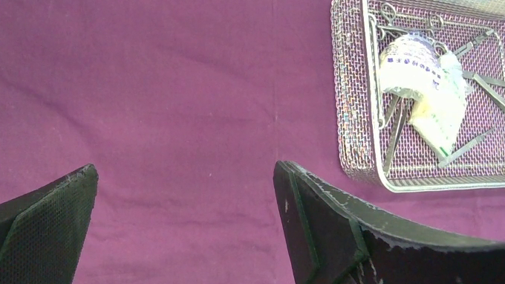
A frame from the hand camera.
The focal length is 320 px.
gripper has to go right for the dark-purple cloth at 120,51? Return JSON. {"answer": false}
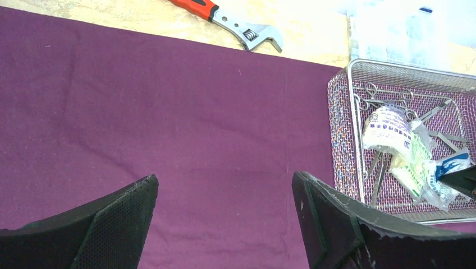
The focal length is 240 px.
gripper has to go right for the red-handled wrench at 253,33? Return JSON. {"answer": true}
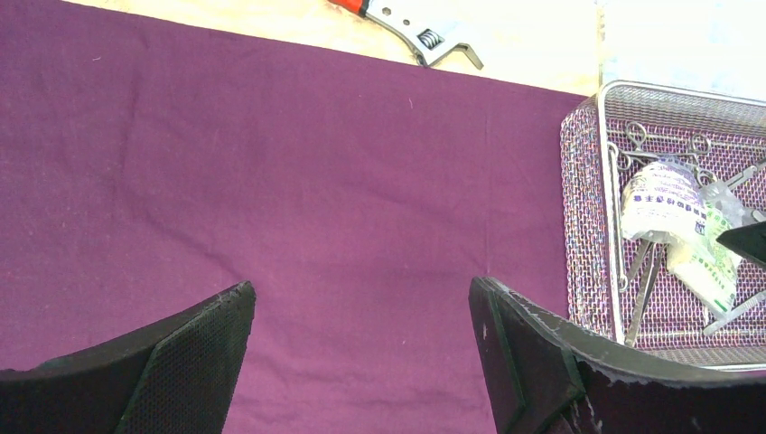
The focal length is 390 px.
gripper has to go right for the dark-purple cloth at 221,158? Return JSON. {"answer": false}
